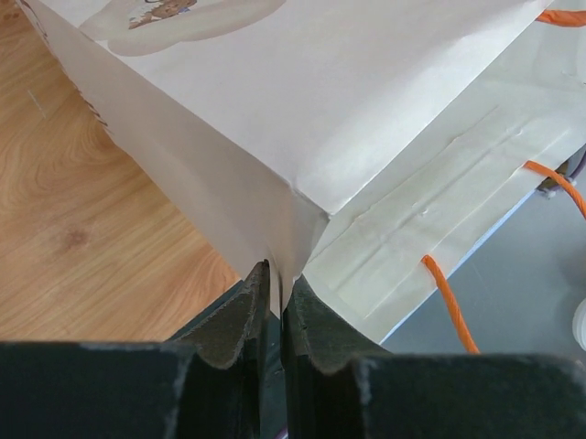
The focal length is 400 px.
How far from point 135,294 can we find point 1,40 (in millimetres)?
213

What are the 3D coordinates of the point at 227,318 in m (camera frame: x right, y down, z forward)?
(-0.015, 0.023, 0.090)

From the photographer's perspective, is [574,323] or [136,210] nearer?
[136,210]

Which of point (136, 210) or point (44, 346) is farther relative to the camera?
point (136, 210)

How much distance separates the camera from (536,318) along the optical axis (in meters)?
0.553

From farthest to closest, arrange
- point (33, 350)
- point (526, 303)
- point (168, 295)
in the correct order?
point (526, 303) > point (168, 295) > point (33, 350)

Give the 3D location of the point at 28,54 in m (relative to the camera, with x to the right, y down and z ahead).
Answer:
(-0.194, -0.122, 0.283)

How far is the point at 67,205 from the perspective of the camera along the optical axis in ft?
0.989

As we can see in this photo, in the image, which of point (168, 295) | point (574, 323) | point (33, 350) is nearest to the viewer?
point (33, 350)

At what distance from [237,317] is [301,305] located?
18 millimetres

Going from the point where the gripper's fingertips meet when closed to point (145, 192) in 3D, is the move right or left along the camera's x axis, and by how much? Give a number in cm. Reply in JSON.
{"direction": "left", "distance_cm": 11.7}

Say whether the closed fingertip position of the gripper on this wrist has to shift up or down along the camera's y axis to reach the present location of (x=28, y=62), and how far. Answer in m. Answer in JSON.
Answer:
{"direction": "up", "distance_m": 0.135}

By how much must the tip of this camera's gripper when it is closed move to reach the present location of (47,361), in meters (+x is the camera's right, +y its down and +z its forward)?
(-0.014, -0.007, -0.117)

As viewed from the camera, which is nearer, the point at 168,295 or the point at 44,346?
the point at 44,346

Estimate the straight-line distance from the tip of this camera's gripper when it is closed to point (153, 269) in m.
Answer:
0.217

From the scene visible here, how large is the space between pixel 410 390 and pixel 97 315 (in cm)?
33.8

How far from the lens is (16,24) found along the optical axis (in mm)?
279

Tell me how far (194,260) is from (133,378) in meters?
0.324

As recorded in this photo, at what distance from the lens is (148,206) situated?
0.327 meters

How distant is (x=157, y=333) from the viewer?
33.9 centimetres

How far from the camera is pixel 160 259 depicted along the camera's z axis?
33.5cm

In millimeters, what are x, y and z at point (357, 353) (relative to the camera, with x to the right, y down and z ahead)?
(12, 24, 71)

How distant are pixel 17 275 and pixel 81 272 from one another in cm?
4.4

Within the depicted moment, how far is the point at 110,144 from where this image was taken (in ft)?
1.019

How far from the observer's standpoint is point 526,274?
1.755 feet

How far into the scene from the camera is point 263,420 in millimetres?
384

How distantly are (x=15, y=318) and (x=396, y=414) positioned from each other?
0.348 m
